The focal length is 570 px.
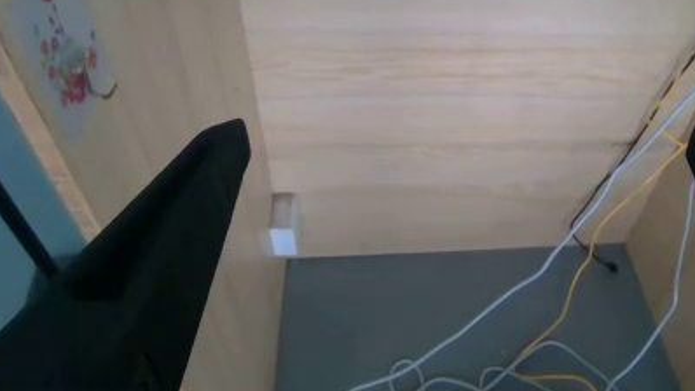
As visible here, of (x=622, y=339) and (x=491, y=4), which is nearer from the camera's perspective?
(x=491, y=4)

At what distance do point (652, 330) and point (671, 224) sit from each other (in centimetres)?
22.0

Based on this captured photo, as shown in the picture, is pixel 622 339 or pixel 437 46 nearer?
pixel 437 46

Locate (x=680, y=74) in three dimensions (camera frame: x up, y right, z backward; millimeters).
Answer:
(192, 532, -872)

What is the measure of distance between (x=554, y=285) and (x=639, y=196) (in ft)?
0.81

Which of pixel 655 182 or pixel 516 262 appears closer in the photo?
pixel 655 182

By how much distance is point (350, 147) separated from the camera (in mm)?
989

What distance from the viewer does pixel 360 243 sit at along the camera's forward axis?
1196mm

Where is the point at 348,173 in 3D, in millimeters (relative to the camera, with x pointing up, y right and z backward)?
(37, 6, -1035)

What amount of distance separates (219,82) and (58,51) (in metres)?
0.35

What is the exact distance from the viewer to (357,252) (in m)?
1.22

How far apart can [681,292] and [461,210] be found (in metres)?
0.43

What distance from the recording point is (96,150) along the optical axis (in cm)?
37.7

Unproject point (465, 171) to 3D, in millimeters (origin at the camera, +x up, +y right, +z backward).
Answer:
(40, 214, -1040)

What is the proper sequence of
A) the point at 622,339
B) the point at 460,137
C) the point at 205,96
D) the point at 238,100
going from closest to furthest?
the point at 205,96, the point at 238,100, the point at 460,137, the point at 622,339

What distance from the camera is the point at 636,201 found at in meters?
1.10

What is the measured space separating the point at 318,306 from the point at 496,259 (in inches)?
14.58

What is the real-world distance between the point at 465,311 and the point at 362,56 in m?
0.56

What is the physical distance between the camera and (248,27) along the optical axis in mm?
807

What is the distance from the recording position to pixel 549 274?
3.849ft

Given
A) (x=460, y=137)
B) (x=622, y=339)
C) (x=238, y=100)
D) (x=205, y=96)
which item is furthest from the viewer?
(x=622, y=339)

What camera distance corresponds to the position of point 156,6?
0.47 m

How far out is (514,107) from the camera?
0.93 m
